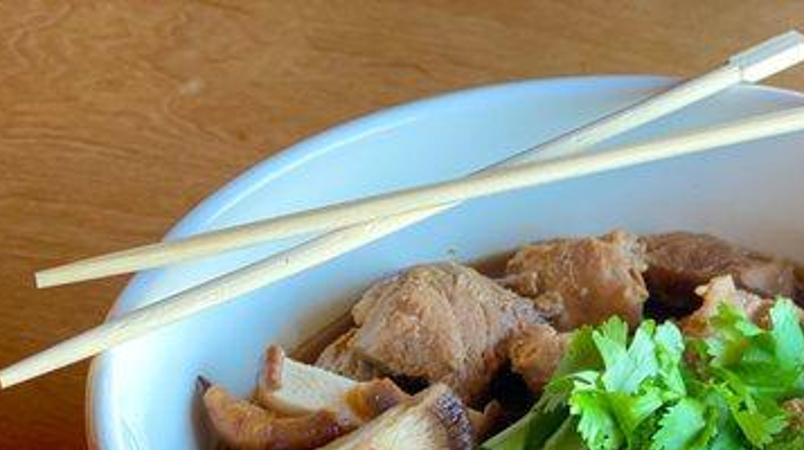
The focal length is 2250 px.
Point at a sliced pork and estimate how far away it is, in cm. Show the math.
Position in the image: (440, 327)
Edges: (356, 327), (541, 320)
Size in pixels = √((541 − 356)² + (327 − 320)²) = 185 px
True size ≈ 4.5 cm
Depth = focal length × true size ÷ size in pixels = 2250 × 4.5 ÷ 185 = 54.7 cm
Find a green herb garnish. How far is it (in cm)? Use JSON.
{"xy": [681, 412], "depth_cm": 50.5}
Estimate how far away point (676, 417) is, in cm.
50.3
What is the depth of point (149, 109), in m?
0.681
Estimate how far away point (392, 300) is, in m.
0.547
